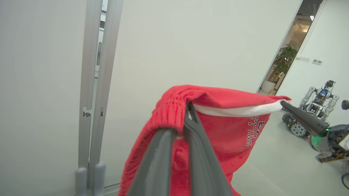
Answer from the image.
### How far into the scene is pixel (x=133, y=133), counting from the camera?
57.3 cm

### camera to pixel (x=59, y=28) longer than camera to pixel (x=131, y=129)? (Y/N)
N

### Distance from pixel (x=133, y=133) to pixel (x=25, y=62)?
39.8 cm

